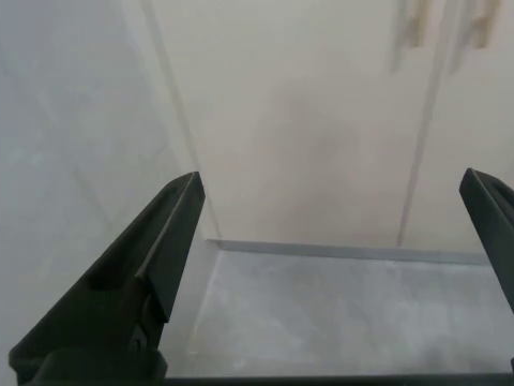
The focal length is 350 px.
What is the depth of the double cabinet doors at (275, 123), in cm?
52.7
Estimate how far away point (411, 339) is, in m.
0.707
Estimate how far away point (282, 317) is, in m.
0.745
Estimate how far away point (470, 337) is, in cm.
69.8
